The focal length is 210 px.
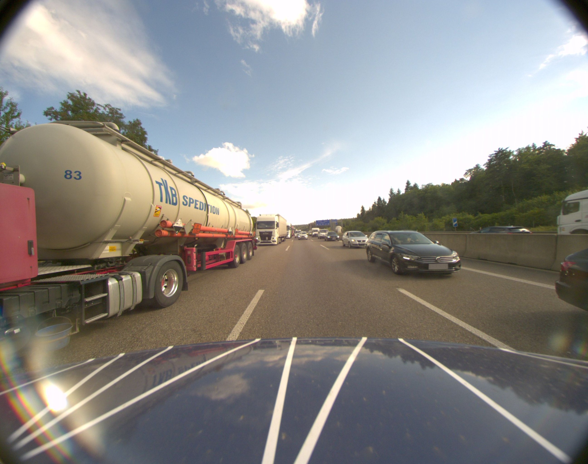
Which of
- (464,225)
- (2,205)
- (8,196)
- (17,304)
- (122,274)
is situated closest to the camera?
(2,205)

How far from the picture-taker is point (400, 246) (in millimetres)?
9273

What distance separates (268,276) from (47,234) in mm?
5814

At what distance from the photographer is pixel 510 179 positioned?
63.6 metres

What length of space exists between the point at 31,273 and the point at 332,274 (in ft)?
23.6

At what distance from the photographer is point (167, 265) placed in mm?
4456

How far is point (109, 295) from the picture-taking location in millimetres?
3118

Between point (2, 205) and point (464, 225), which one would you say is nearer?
point (2, 205)

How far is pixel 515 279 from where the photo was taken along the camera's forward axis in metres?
6.31

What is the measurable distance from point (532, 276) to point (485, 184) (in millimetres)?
83646

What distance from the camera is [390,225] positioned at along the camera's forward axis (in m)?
68.4

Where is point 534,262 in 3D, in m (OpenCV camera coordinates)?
(8.41, 1.01, 7.26)

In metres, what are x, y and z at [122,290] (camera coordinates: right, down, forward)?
(-2.82, 0.91, 3.37)

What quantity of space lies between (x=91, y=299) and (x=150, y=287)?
943 millimetres

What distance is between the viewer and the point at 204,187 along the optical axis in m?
7.36

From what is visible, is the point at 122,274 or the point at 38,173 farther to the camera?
the point at 122,274

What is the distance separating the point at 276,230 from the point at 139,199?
20453 mm

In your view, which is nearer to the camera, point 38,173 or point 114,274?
point 38,173

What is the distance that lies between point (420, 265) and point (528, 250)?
494 cm

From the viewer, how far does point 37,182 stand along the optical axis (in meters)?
2.97

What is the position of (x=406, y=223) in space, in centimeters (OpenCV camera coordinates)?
(3089, -285, 5720)

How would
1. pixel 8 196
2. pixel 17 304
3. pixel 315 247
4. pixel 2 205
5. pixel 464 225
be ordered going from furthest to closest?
pixel 464 225
pixel 315 247
pixel 8 196
pixel 17 304
pixel 2 205

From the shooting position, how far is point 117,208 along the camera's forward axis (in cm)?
349
